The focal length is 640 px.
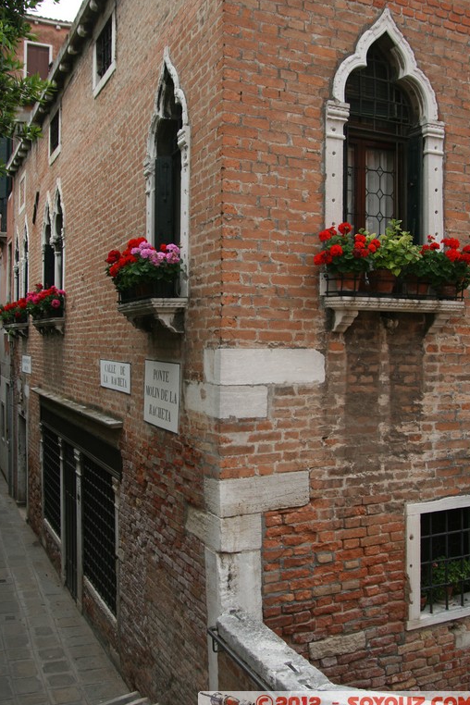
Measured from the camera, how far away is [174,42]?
5.64 m

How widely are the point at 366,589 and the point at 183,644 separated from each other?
5.28 feet

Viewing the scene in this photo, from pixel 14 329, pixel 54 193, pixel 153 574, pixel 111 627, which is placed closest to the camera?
pixel 153 574

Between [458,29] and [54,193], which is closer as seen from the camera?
[458,29]

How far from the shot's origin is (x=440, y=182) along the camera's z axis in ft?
17.7

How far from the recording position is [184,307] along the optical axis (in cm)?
528

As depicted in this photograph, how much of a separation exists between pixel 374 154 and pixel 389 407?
2172mm

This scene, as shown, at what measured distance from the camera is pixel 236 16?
4.66 meters

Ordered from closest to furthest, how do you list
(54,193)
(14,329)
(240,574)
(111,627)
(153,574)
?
(240,574) < (153,574) < (111,627) < (54,193) < (14,329)

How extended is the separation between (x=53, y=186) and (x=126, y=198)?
15.3ft

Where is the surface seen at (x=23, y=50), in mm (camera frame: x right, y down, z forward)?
(-6263, -8949, 19016)

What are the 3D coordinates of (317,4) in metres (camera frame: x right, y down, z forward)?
(0.63, -2.67, 4.92)

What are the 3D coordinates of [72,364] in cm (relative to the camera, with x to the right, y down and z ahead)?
(-245, 19, 972)

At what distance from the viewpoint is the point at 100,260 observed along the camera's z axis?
26.7ft

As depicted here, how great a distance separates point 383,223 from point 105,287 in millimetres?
3746

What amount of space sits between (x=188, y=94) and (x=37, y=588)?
8541mm

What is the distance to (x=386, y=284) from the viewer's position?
193 inches

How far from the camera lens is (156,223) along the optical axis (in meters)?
6.09

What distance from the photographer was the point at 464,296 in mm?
5641

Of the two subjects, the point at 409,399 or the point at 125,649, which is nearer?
the point at 409,399

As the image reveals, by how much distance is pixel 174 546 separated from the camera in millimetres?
5641

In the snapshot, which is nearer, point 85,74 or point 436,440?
point 436,440

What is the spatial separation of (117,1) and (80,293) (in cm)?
375
